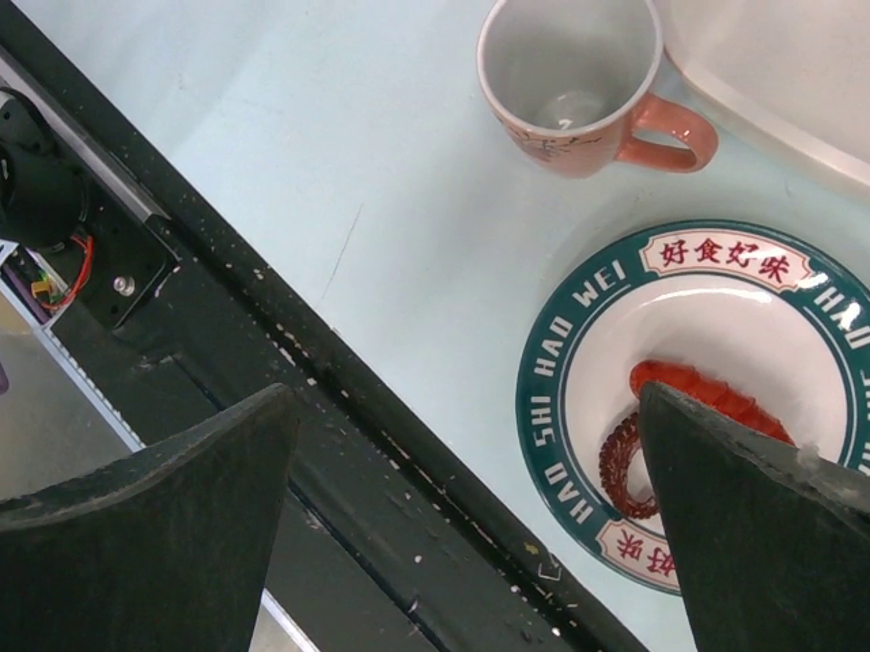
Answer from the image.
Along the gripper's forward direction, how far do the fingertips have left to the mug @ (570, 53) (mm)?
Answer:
Roughly 231 mm.
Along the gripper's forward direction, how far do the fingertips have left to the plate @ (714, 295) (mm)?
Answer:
Roughly 141 mm.
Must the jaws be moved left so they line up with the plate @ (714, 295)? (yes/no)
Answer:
no
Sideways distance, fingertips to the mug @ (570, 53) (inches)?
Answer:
I'd say 2.2 in to the right.
